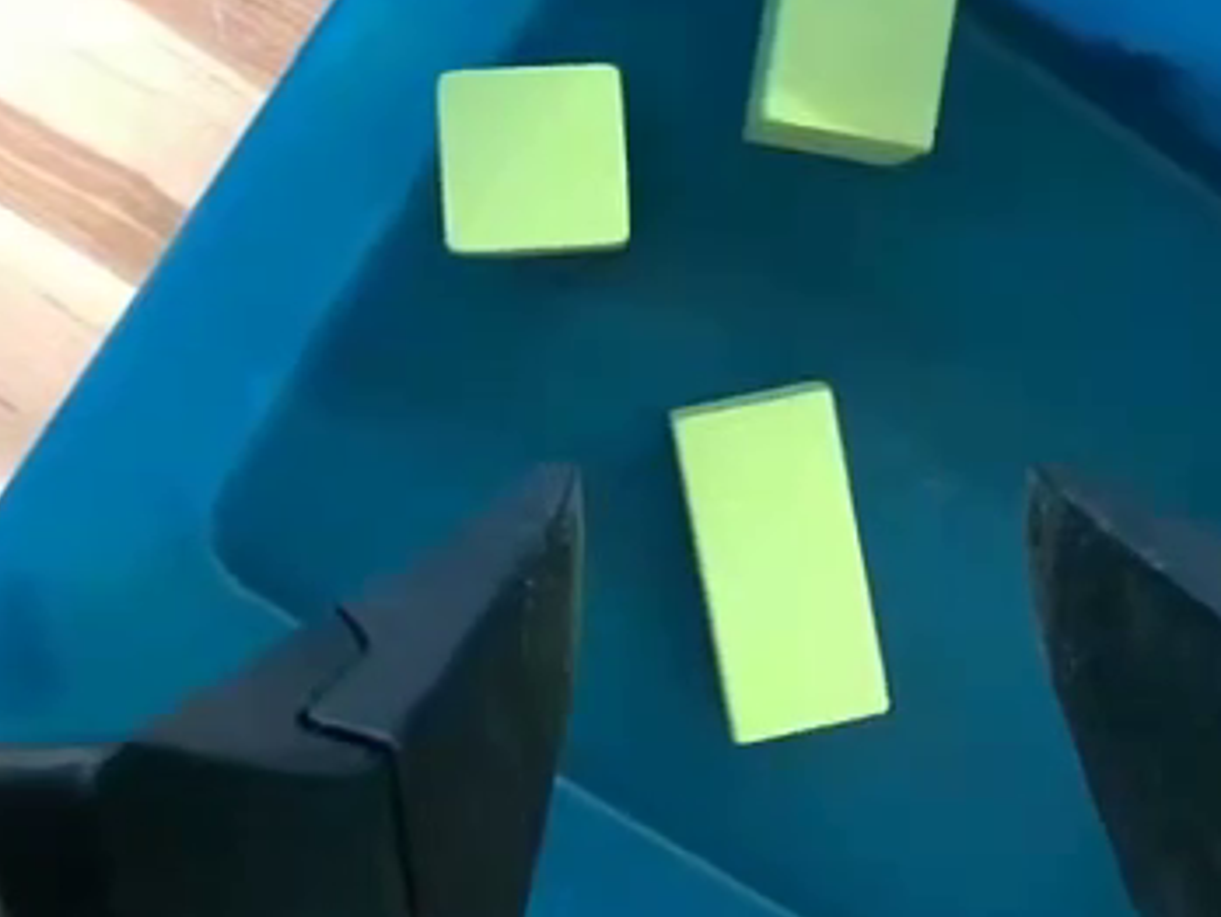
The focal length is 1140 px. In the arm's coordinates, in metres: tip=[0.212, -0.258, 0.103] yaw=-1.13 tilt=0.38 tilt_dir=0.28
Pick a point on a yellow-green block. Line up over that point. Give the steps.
Yellow-green block: pixel (760, 442)
Going straight down, the gripper lands at: (732, 427)
Error right in the image ≈ 0.005 m
Error up in the image ≈ -0.002 m
Image right, in the arm's axes = (cos(yaw), sin(yaw)) = (cos(-1.13), sin(-1.13)) = (0.427, -0.904)
Image up, in the arm's axes = (-sin(yaw), cos(yaw)) = (0.904, 0.427)
Move = error right * image right + error up * image up = 0.005 * (0.427, -0.904) + (-0.002) * (0.904, 0.427) = (0.000, -0.005) m
Target = tip + move = (0.212, -0.258) + (0.000, -0.005) = (0.212, -0.263) m
Length of the move = sqrt(0.000^2 + (-0.005)^2) = 0.005 m
Lined up before the move (within 0.02 m)? 0.005 < 0.02, so yes
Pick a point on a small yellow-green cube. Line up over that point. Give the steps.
Small yellow-green cube: pixel (533, 183)
Going straight down, the gripper lands at: (732, 427)
Error right in the image ≈ -0.034 m
Error up in the image ≈ 0.040 m
Image right, in the arm's axes = (cos(yaw), sin(yaw)) = (cos(-1.13), sin(-1.13)) = (0.427, -0.904)
Image up, in the arm's axes = (-sin(yaw), cos(yaw)) = (0.904, 0.427)
Move = error right * image right + error up * image up = -0.034 * (0.427, -0.904) + 0.040 * (0.904, 0.427) = (0.022, 0.048) m
Target = tip + move = (0.212, -0.258) + (0.022, 0.048) = (0.234, -0.210) m
Length of the move = sqrt(0.022^2 + 0.048^2) = 0.053 m
Lined up before the move (within 0.02 m)? 0.053 >= 0.02, so no
